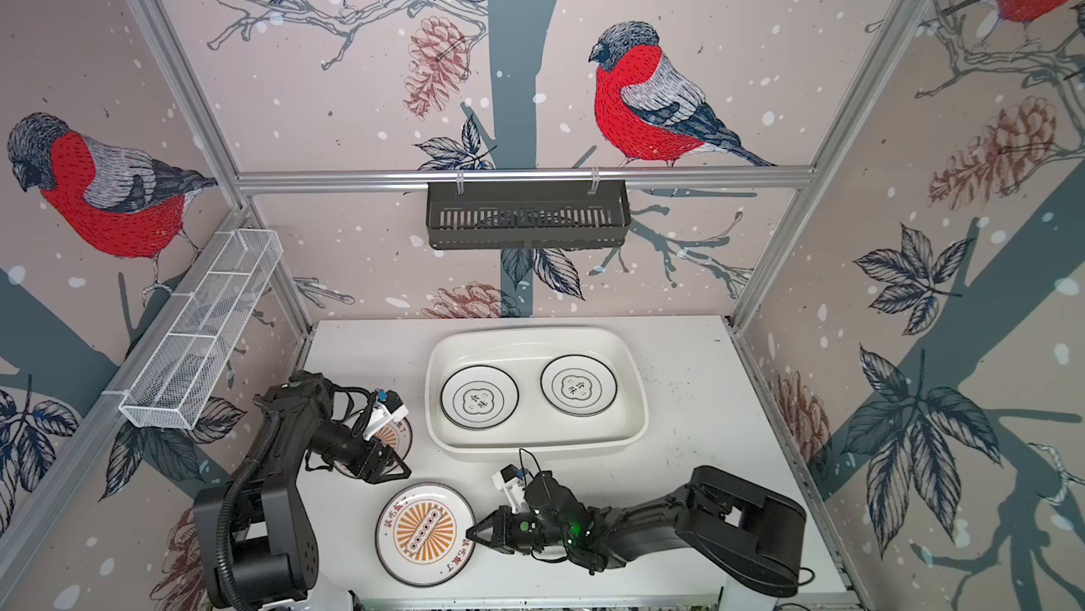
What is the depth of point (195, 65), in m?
0.80
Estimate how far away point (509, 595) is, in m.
0.81
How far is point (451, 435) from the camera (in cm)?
100.1
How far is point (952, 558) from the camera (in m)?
0.67
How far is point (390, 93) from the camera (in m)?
0.86
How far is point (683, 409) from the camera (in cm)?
107.3
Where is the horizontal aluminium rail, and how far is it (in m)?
(157, 175), 0.770 m
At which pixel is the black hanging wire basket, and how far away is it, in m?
(494, 214), 1.081 m
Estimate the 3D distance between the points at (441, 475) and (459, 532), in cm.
15.9
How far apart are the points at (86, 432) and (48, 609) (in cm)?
22.8
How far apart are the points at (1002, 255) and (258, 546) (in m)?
0.96
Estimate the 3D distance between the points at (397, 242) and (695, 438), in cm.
82.1
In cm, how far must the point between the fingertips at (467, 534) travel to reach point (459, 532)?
1.5
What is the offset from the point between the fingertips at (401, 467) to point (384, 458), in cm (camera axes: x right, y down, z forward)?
-1.0, -3.5, -8.4
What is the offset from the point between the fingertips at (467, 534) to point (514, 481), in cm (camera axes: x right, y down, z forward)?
8.6, -9.7, -0.4
